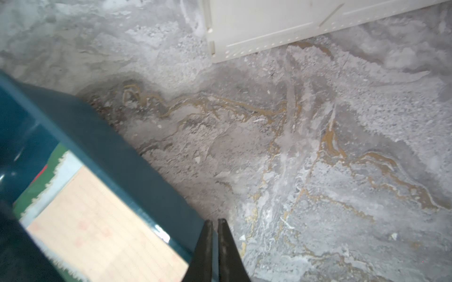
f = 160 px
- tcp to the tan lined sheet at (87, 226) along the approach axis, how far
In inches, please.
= 1.2
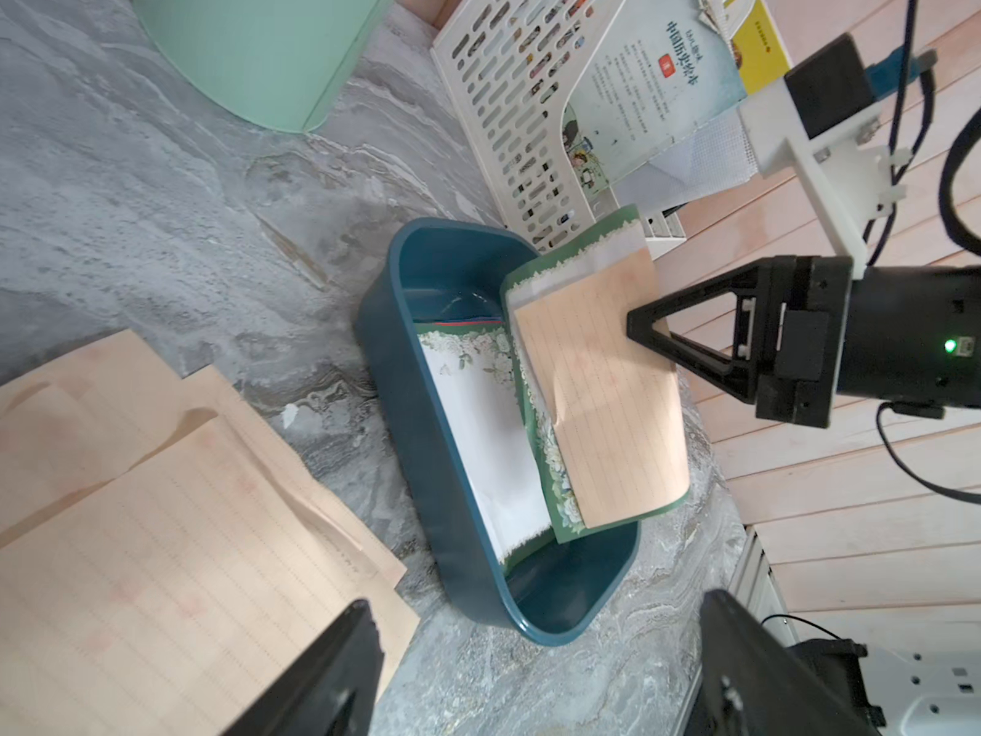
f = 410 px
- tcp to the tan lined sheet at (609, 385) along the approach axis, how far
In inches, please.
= 5.9
